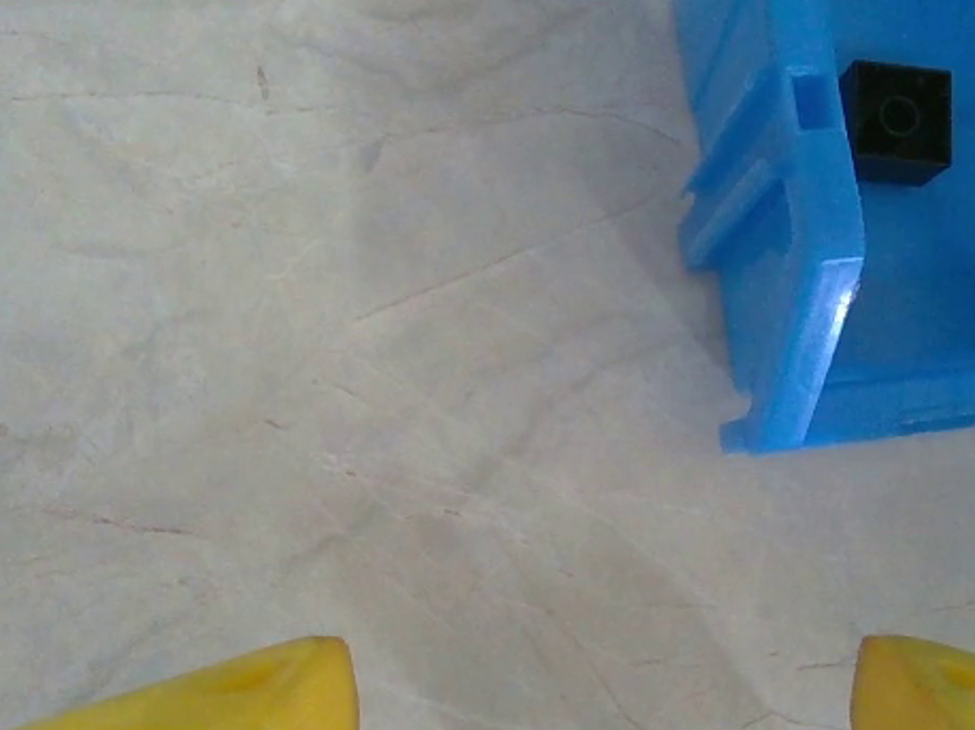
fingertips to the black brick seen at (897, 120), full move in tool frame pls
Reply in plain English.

Head 9.4 cm to the right, 2.8 cm up and 19.9 cm forward.

